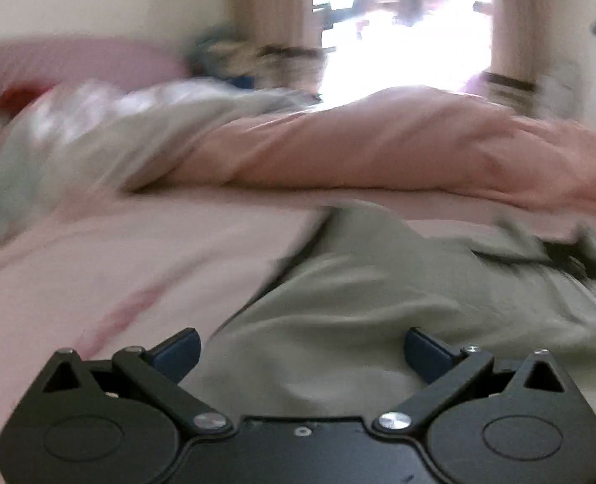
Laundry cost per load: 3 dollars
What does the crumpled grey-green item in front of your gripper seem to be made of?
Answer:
Fabric
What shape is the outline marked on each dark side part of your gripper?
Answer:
Oval
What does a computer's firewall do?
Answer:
Blocks unwanted network traffic
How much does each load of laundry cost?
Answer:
Each load of laundry costs 3 dollars.
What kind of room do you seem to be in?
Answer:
A bedroom
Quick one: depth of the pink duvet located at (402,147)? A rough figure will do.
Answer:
16 inches
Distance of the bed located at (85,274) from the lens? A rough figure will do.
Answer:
8 inches
